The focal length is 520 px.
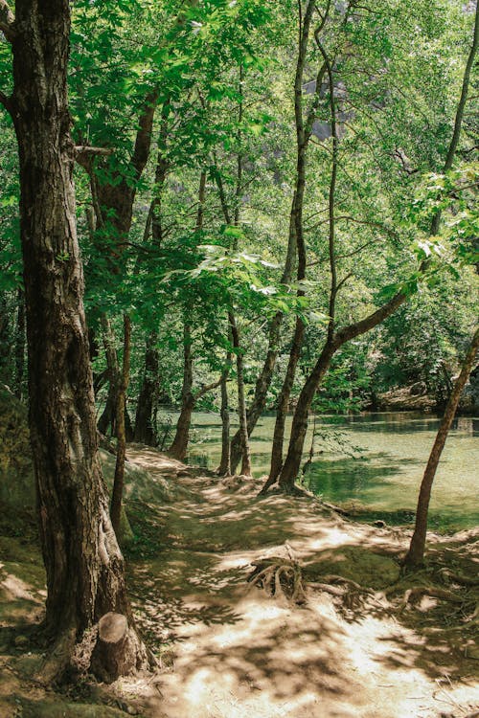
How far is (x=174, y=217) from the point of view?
54.6 feet

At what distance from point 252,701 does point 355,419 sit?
105 ft

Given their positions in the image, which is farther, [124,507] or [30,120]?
[124,507]

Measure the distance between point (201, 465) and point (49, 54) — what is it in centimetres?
1822

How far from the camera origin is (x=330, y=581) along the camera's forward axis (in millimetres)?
6402

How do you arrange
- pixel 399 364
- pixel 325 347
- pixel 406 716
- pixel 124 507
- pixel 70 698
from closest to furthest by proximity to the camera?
pixel 70 698, pixel 406 716, pixel 124 507, pixel 325 347, pixel 399 364

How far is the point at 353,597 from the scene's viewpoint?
20.1 feet

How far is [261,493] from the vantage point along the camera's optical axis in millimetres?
11273

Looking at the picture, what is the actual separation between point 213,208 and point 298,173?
509cm

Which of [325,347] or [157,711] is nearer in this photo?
[157,711]

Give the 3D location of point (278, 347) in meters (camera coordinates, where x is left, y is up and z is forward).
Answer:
(-0.89, 0.27, 11.80)

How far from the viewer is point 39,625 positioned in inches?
157

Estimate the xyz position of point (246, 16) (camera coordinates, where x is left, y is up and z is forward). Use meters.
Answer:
(-0.08, 4.01, 6.04)

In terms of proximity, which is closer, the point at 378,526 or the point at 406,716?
the point at 406,716

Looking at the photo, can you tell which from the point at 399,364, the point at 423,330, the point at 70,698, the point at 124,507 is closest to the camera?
the point at 70,698

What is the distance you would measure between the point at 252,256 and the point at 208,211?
1088 centimetres

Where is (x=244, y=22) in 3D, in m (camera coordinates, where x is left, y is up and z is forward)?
(-0.06, 3.89, 5.95)

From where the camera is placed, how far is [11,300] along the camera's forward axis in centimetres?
1419

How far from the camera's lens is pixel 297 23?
1177 centimetres

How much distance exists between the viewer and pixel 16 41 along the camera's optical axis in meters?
3.59

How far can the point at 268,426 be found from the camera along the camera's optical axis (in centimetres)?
3381

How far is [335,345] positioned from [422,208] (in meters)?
4.52

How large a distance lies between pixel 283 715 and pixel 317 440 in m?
22.8
